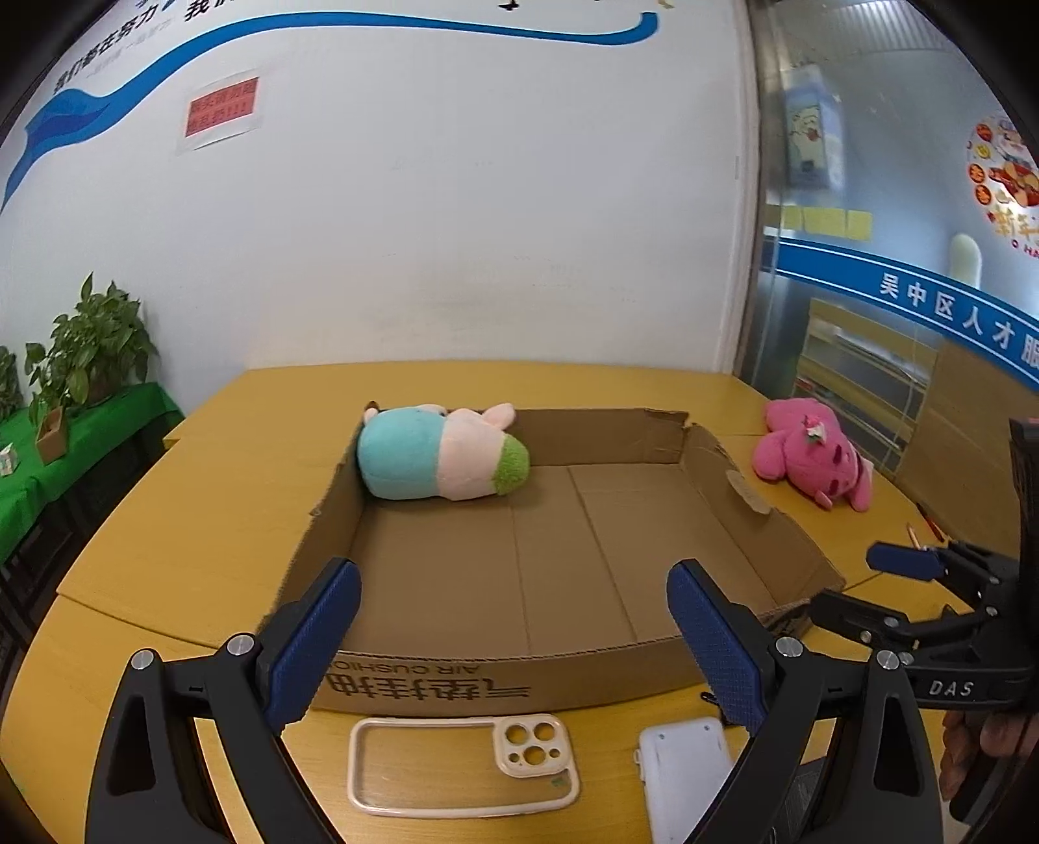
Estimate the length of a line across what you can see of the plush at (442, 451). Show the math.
Actual size ≈ 18.2 cm
Edges: (357, 453), (526, 451)
Size in pixels = √((526 - 357)² + (453 - 451)²) = 169 px
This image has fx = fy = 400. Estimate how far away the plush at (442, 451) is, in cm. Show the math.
Distance = focal length · actual size / size in pixels = 400 · 18.2 / 169 = 43.1 cm
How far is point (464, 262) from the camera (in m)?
0.852
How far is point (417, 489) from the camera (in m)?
0.414
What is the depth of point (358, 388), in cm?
77.4
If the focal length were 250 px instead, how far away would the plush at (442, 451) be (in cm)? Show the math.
Distance = focal length · actual size / size in pixels = 250 · 18.2 / 169 = 26.9 cm
